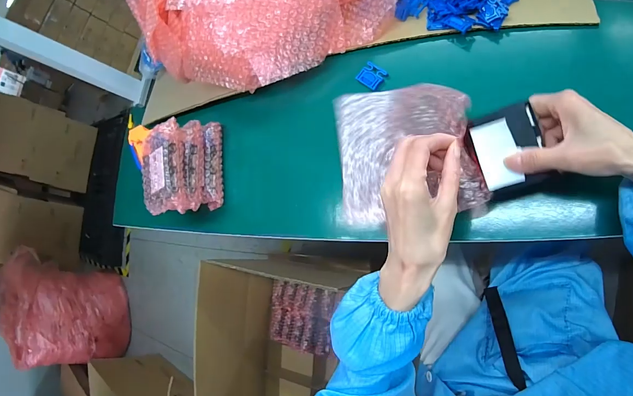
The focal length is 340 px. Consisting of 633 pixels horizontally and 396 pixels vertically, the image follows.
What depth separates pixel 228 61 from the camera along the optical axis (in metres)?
0.452

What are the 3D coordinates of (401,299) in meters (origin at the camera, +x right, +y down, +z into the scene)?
(0.073, 0.089, 0.280)

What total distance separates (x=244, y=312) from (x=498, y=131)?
828 millimetres

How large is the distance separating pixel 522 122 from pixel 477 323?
0.382 meters

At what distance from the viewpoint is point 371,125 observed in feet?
1.163

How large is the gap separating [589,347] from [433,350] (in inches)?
10.15

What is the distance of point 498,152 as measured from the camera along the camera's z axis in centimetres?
26.2

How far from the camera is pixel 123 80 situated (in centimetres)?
65.2

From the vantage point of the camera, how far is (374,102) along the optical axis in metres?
0.353

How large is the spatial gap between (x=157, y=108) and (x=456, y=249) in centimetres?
66.6

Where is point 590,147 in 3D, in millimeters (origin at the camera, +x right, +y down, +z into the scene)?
(206, -38, 192)

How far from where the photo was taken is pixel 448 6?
1.133ft

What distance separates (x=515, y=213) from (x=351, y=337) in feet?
0.679

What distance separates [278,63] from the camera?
43.3 cm

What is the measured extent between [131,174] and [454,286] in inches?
28.31

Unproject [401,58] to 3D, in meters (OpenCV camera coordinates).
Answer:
(0.106, -0.180, 0.398)

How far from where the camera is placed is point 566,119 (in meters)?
0.213

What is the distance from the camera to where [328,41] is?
426mm

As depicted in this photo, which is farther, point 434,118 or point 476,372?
point 476,372
